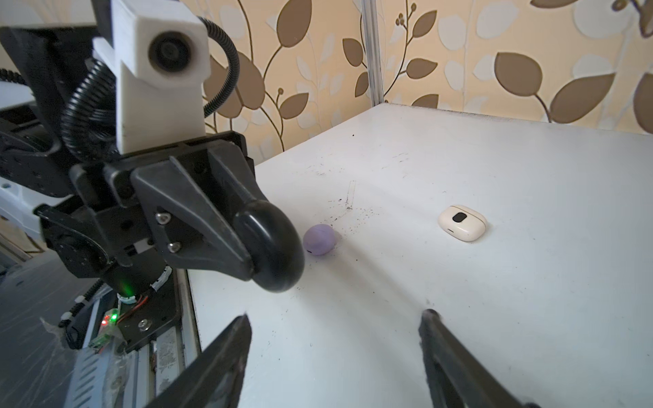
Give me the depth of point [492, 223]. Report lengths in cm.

31.1 cm

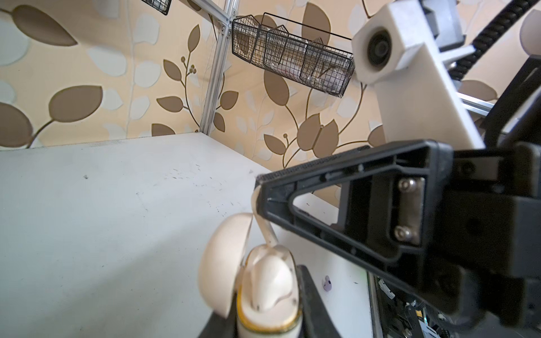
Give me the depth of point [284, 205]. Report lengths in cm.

8.7 cm

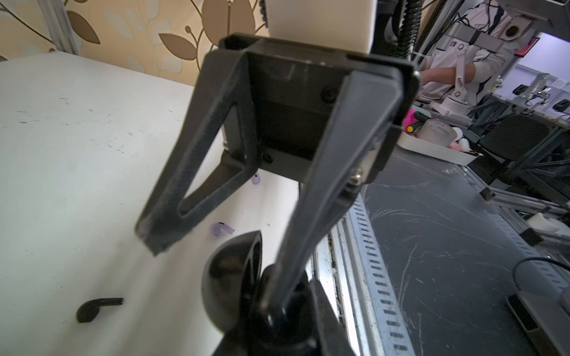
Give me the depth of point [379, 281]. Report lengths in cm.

27.9 cm

